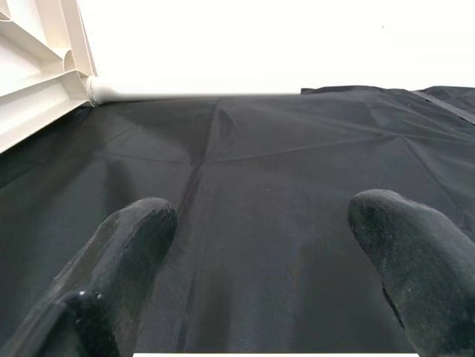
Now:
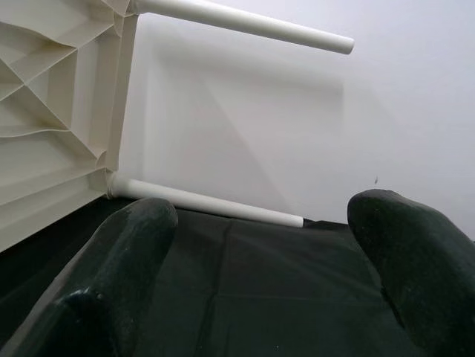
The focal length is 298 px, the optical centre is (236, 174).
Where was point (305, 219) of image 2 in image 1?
[304, 88]
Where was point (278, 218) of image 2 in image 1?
[274, 90]
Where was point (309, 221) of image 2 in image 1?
[308, 89]
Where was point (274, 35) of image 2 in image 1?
out of view
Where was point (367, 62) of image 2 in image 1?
out of view
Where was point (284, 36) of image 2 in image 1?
out of view
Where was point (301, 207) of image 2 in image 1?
[300, 75]
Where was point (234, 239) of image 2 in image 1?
[224, 116]
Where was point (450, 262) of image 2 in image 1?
on the gripper
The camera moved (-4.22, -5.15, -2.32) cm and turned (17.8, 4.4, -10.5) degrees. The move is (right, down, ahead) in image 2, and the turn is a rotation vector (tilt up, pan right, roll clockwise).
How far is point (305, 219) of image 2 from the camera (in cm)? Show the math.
Match in image 1: (304, 88)
Lens distortion: small
Without the rotation = (304, 88) rotated by (-17.8, -4.4, 10.5) degrees = (284, 194)
Shift in y = 194 - 219 = -25 px
Pixels from centre = 194 - 174 = 20 px
Depth = (focal length · move down - pixels from centre · move ahead) / shift = (298 · (-5.15) - 20 · (-2.32)) / (-25) = (-1534.7 - (-46.4)) / (-25) = -1488.3 / (-25) = 59.5 cm
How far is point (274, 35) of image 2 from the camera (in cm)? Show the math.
Match in image 1: out of view, so can't triangulate
Depth by eye ≈ 47.6 cm
